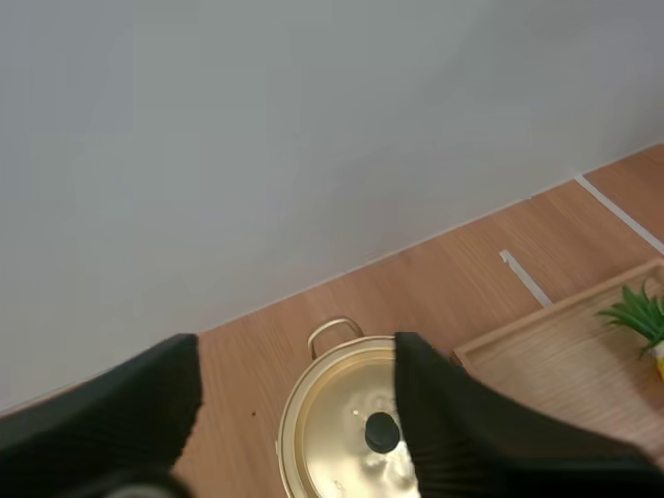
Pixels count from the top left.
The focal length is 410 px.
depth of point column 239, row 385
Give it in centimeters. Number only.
44.2
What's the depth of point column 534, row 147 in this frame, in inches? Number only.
18.3
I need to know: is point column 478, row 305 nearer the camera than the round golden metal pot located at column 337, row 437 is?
no
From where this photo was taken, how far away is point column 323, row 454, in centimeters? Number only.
32.4
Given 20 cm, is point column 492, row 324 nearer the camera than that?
no
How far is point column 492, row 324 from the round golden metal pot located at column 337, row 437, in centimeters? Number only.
22.1
